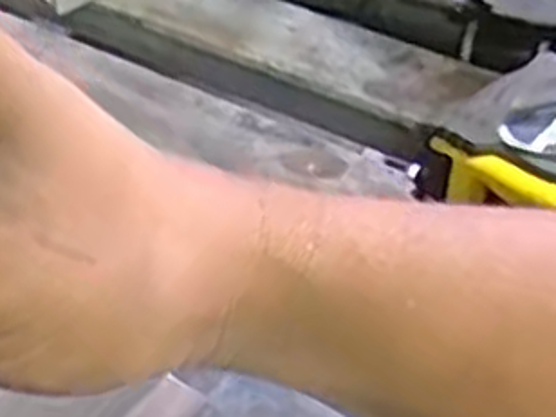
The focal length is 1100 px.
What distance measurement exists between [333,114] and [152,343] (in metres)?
0.28

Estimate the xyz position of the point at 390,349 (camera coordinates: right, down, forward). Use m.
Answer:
(0.026, 0.033, 0.261)

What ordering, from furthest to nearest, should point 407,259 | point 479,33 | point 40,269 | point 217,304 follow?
point 479,33 → point 407,259 → point 217,304 → point 40,269

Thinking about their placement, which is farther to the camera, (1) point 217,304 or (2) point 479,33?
(2) point 479,33

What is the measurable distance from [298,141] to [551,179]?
118 millimetres

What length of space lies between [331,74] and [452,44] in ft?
0.18

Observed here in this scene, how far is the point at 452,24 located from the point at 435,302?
25.7 centimetres

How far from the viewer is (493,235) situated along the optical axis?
0.908 ft

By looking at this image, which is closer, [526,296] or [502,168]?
[526,296]

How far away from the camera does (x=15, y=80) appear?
0.727 ft

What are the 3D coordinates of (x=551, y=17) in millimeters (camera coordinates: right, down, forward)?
(111, -79, 466)

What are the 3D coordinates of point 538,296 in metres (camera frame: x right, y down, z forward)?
(0.062, 0.021, 0.272)

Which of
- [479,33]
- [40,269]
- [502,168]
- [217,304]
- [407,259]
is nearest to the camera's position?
[40,269]

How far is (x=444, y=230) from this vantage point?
27.4 centimetres

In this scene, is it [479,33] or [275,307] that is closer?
[275,307]

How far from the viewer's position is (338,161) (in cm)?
45.5

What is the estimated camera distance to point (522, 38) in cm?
47.8

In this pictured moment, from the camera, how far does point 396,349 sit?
0.26 meters

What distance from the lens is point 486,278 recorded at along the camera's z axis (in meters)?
0.27

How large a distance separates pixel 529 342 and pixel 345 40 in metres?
0.27

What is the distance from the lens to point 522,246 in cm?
27.8

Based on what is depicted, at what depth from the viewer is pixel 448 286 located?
0.27 metres
